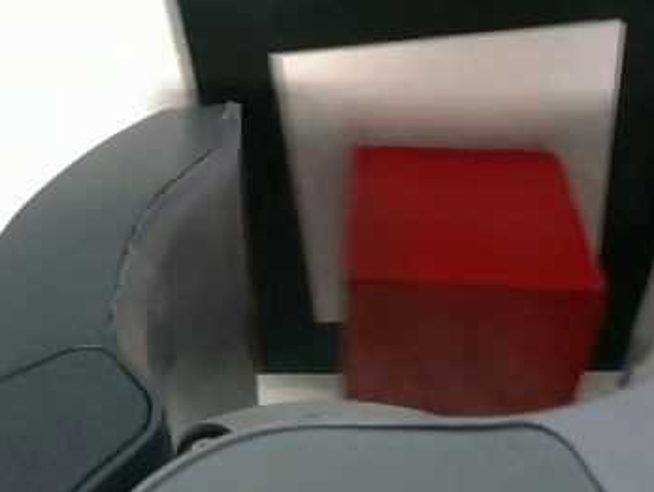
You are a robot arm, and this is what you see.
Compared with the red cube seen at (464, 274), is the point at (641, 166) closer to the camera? No
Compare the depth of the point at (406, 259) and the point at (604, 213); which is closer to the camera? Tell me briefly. Looks like the point at (406, 259).
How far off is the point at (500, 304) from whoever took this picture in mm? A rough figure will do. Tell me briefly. 119 mm.
